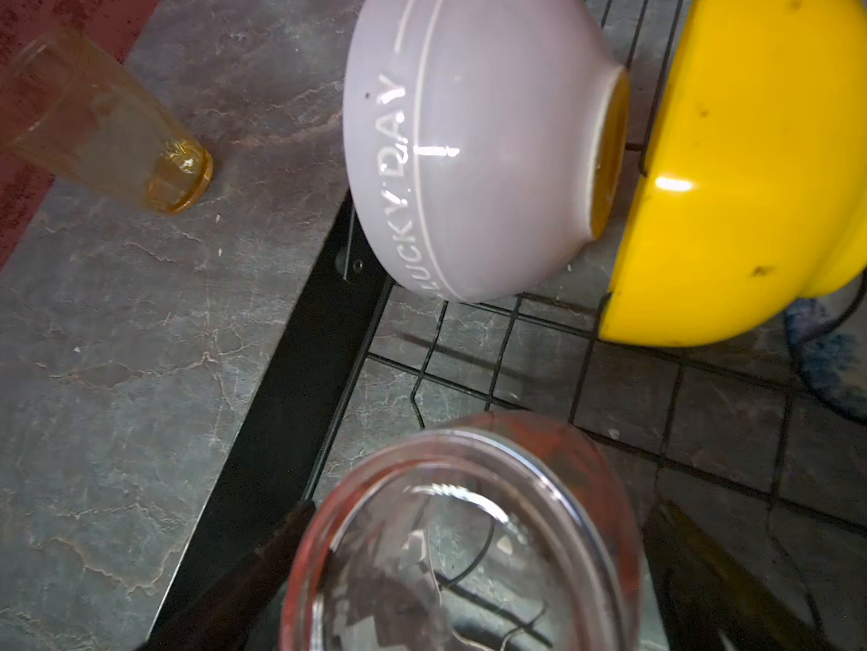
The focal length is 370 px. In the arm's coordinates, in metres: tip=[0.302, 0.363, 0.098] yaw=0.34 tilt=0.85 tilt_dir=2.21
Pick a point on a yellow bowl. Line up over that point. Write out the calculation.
Yellow bowl: pixel (755, 183)
Spot straight below the gripper: (530, 491)
Offset right in the image ≈ 0.069 m
Offset up in the image ≈ 0.066 m
Image right, in the arm's axes = (cos(yaw), sin(yaw)) = (cos(0.34), sin(0.34)) = (0.943, 0.333)
Image up, in the arm's axes = (-sin(yaw), cos(yaw)) = (-0.333, 0.943)
Move = offset right · image right + offset up · image up = 0.069 · (0.943, 0.333) + 0.066 · (-0.333, 0.943) = (0.043, 0.085) m
New position = tip + move = (0.302, 0.363) + (0.043, 0.085) = (0.345, 0.448) m
Length of the move = √(0.043² + 0.085²) = 0.095 m
Lined up to begin with (within 0.02 m)? 0.095 ≥ 0.02, so no
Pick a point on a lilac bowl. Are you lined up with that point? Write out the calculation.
Lilac bowl: pixel (471, 156)
Spot straight below the gripper: (530, 491)
Offset right in the image ≈ 0.008 m, after correcting for the viewing angle (in raw pixels, the point is left of the landing spot)
Offset up in the image ≈ 0.085 m
Image right, in the arm's axes = (cos(yaw), sin(yaw)) = (cos(0.34), sin(0.34)) = (0.943, 0.333)
Image up, in the arm's axes = (-sin(yaw), cos(yaw)) = (-0.333, 0.943)
Move = offset right · image right + offset up · image up = 0.008 · (0.943, 0.333) + 0.085 · (-0.333, 0.943) = (-0.021, 0.083) m
New position = tip + move = (0.302, 0.363) + (-0.021, 0.083) = (0.281, 0.446) m
Length of the move = √((-0.021)² + 0.083²) = 0.086 m
Lined up (within 0.02 m)? 0.086 ≥ 0.02, so no
